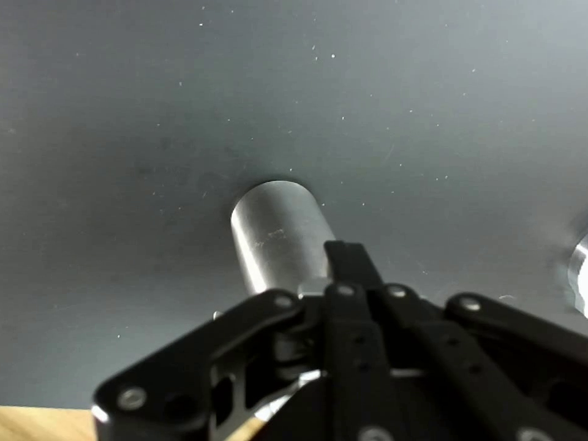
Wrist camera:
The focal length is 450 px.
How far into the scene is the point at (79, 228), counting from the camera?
17.3 in

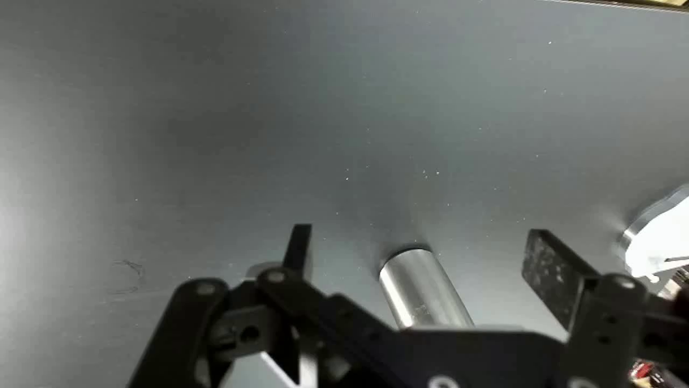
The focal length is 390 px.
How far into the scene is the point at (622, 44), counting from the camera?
18.7 in

